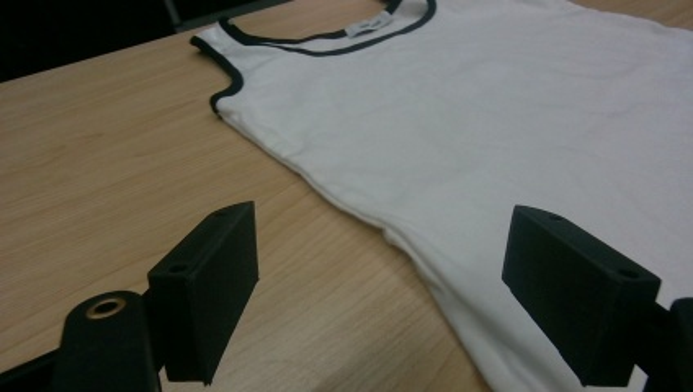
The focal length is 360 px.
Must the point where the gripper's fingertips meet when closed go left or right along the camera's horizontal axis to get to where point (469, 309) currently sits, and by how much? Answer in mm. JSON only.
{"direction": "right", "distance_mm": 37}

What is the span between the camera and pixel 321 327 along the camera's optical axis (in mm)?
136

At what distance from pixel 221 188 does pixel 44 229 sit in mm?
97

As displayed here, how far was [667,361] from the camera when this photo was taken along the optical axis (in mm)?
59

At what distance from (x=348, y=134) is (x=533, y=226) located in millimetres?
152

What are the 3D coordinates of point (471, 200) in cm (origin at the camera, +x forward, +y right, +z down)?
(17.2, 6.1, 0.2)

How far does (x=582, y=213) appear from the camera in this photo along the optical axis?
6.30 inches

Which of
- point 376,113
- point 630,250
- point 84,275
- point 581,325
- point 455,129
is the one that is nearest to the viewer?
point 581,325

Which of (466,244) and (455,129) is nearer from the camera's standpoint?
(466,244)

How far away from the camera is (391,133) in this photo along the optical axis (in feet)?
0.722

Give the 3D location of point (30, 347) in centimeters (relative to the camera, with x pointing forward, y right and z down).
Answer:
(14.2, -12.7, 6.1)

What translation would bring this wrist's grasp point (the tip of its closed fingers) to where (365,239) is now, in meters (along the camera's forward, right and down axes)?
(0.052, -0.001, 0.012)

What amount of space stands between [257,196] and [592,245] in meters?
0.157

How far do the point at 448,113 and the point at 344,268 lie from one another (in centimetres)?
13.2

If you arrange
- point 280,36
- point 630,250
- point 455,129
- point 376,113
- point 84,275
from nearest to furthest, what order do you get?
point 630,250, point 84,275, point 455,129, point 376,113, point 280,36

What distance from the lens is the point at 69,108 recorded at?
0.303 meters

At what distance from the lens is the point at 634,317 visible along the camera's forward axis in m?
0.064

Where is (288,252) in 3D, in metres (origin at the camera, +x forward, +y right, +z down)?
(0.164, -0.027, 0.026)

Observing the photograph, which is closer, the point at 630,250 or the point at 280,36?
the point at 630,250

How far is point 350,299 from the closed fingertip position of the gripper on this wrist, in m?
0.046

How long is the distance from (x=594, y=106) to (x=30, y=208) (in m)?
0.347

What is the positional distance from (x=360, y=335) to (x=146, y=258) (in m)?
0.111

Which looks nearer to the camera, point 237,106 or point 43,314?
point 43,314

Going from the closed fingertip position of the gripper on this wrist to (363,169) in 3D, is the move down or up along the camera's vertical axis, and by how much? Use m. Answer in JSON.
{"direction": "up", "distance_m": 0.023}

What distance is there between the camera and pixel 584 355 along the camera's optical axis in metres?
0.070

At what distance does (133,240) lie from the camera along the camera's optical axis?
180 millimetres

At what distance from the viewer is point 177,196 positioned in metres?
0.201
